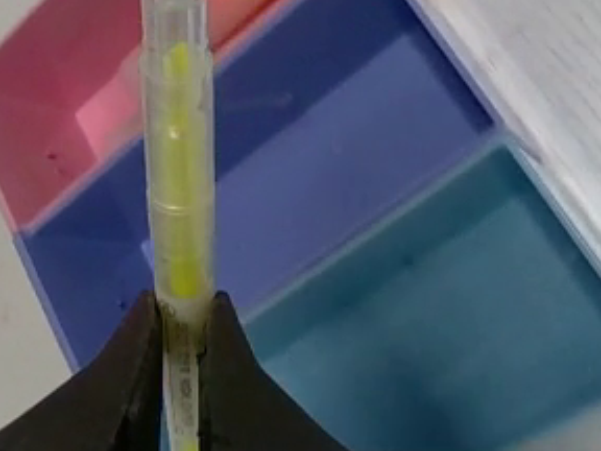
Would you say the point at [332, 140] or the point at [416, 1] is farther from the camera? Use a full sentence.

Checking the point at [332, 140] against the point at [416, 1], the farther from the camera turns out to be the point at [332, 140].

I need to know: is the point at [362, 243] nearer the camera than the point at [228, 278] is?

yep

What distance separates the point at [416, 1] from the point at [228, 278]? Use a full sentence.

The point at [228, 278] lies at a distance from the point at [416, 1] of about 14.7 cm.

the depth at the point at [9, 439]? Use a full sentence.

The range from the camera to the point at [9, 439] is 8.2 cm.

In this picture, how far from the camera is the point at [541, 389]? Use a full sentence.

The camera sees the point at [541, 389] at a depth of 28.7 cm.

